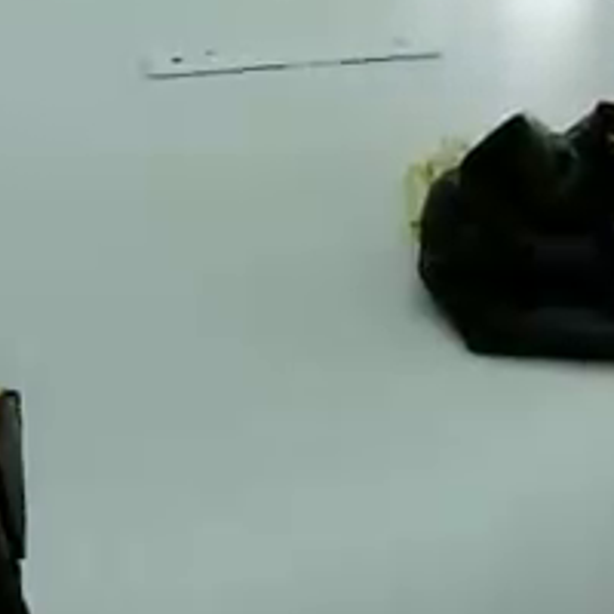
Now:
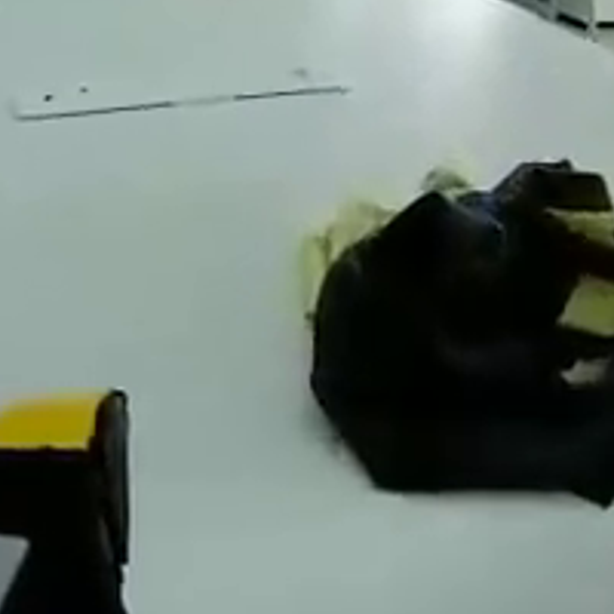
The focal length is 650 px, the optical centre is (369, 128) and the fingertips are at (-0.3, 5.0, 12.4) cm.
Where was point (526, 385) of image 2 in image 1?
[593, 277]
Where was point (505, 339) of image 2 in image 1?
[574, 237]
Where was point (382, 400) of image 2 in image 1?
[477, 278]
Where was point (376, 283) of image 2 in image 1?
[470, 191]
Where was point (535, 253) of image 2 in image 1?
[601, 173]
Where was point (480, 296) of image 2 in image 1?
[554, 204]
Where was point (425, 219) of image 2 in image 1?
[510, 138]
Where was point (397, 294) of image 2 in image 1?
[487, 201]
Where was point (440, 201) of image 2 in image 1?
[522, 124]
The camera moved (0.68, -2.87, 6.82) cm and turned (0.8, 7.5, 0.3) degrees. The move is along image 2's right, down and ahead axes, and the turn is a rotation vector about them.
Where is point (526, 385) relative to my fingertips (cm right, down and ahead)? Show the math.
Same point in image 1: (593, 277)
Lens distortion: too large to triangulate
Depth ≈ 25.5 cm
Right of the camera ≈ 6.6 cm
Down from the camera ≈ 10.9 cm
From the fingertips = (right, down, depth) - fingertips = (6.6, 10.9, 25.5) - (-0.3, 5.0, 12.4) = (6.9, 5.9, 13.1) cm
Would closing now pinch that exact spot? no
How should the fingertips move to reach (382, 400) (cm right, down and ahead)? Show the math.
Same point in image 1: (477, 278)
Lens distortion: too large to triangulate
Depth ≈ 24.3 cm
Right of the camera ≈ 0.5 cm
Down from the camera ≈ 10.9 cm
From the fingertips = (right, down, depth) - fingertips = (0.5, 10.9, 24.3) - (-0.3, 5.0, 12.4) = (0.8, 5.9, 11.9) cm
Would closing now pinch that exact spot? no
